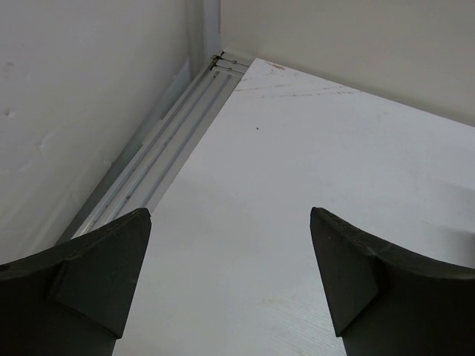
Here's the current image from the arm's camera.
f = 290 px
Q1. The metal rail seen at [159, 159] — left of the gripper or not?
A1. yes

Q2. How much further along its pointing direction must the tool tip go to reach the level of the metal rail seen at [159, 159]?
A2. 0.270 m from the fingertips.

